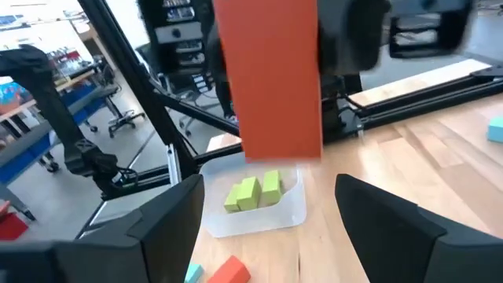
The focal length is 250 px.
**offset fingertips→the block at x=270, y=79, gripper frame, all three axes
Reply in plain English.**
Expressed in the hand's own frame, the displacement to the block at x=270, y=79 is 0.4 centimeters left, 4.5 centimeters up and 1.0 centimeters back.

